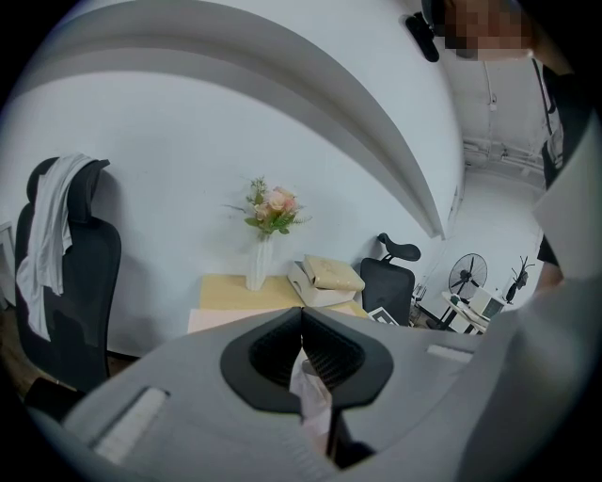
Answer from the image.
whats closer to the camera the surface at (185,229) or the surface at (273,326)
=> The surface at (273,326) is nearer.
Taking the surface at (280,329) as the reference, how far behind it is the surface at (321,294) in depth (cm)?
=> Roughly 39.9 centimetres farther from the camera.
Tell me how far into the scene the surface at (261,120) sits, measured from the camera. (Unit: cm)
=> The camera is 36.7 centimetres from the surface at (261,120).
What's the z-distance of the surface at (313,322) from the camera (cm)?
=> It's 8.7 centimetres away.
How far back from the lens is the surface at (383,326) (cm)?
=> Estimated at 6.7 centimetres.
